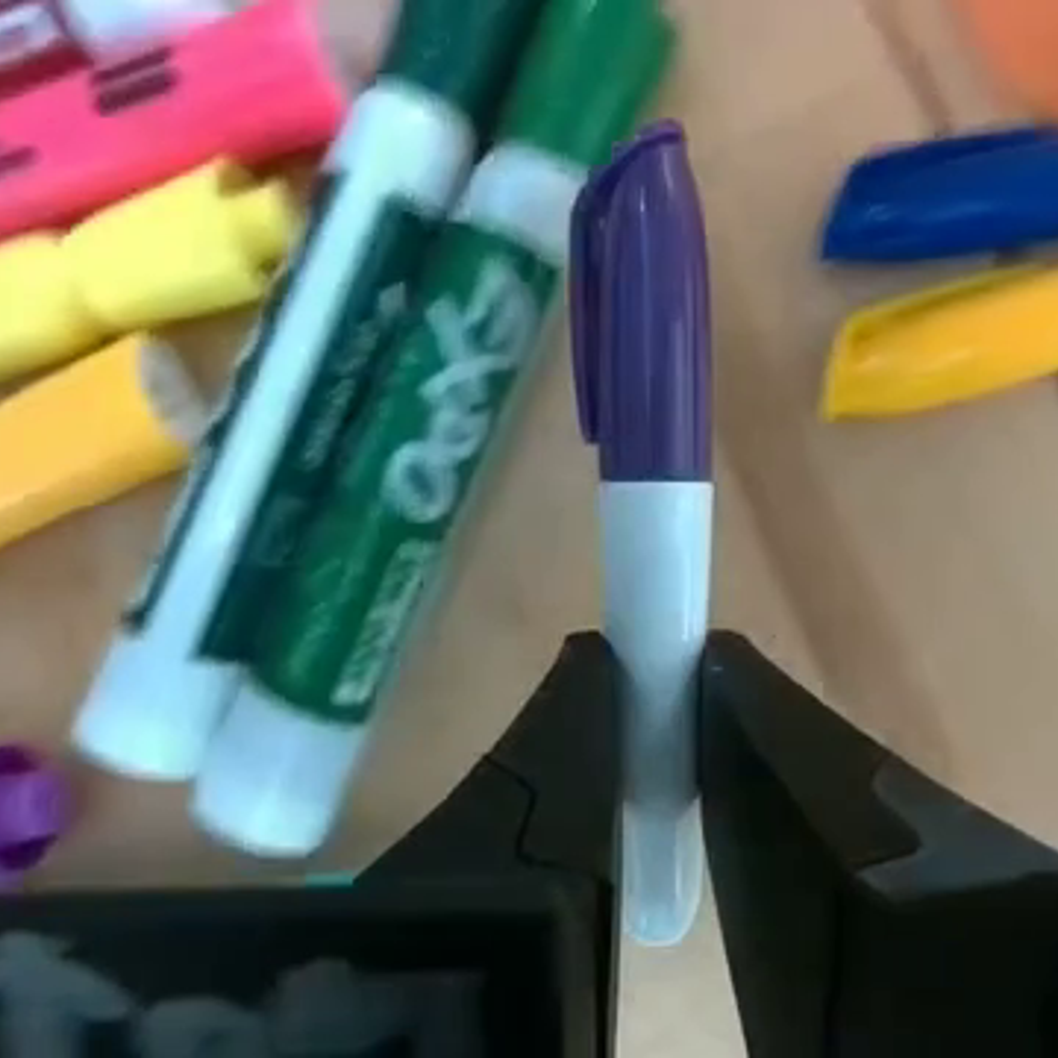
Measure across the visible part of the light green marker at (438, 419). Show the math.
Actual size: about 1.5 cm
Endpoints: (375, 391), (488, 441)
Size in pixels = sqrt((488 - 375)^2 + (441 - 391)^2) = 124 px
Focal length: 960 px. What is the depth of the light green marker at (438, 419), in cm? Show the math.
Depth = focal length * actual size / size in pixels = 960 * 1.5 / 124 = 11.6 cm
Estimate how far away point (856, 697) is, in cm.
12.6
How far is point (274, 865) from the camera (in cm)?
13.3
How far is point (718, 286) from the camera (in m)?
0.129
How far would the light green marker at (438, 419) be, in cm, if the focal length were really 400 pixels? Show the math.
Depth = focal length * actual size / size in pixels = 400 * 1.5 / 124 = 4.8 cm
